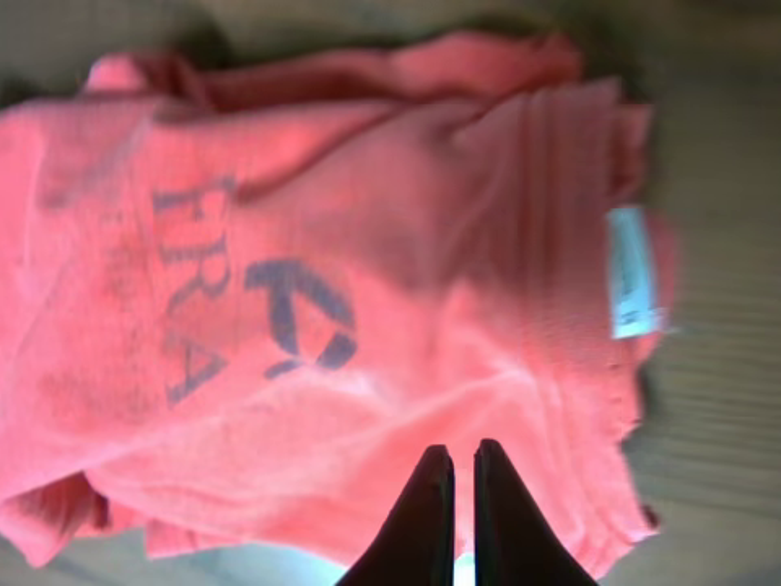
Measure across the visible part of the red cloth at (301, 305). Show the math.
Physical size ≈ 16.3 cm
Edges: (301, 59), (301, 546)
Size in pixels = 546 - 59 = 487 px
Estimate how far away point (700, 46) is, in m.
0.18
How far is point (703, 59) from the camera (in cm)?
18.0
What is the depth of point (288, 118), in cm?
13.1
